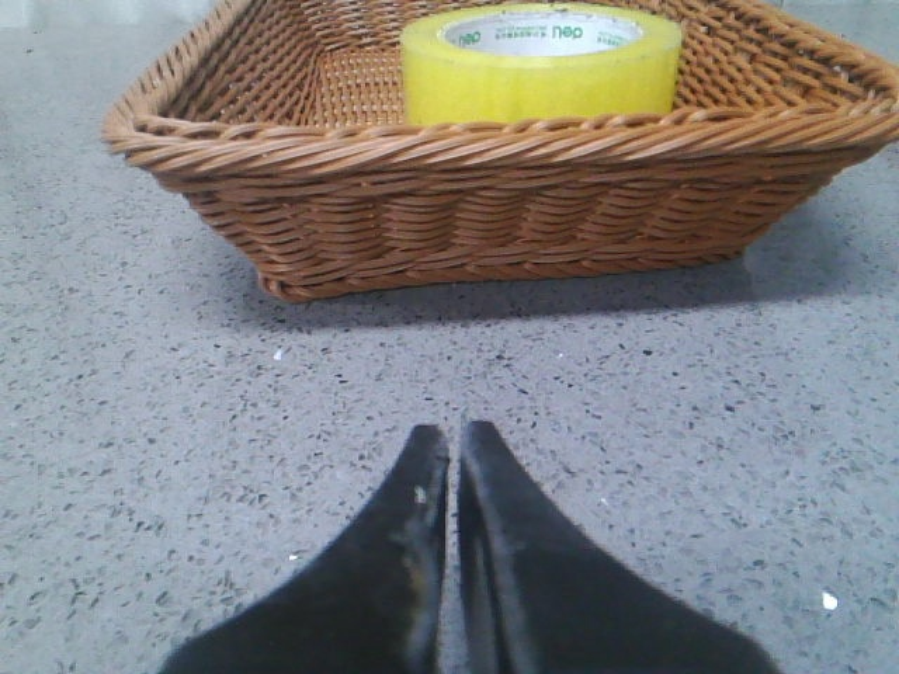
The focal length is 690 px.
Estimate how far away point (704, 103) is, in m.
0.301
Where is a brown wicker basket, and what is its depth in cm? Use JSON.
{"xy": [548, 214], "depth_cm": 21.3}
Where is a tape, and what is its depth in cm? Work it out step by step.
Position in the image: (559, 59)
Edges: (403, 68), (679, 53)
Span in the image = sqrt((679 - 403)**2 + (68 - 53)**2) = 276 px
True span ~ 10.3 cm
Distance = focal length * true span / span in the image = 690 * 10.3 / 276 = 25.8 cm
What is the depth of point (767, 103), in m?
0.267
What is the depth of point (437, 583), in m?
0.065
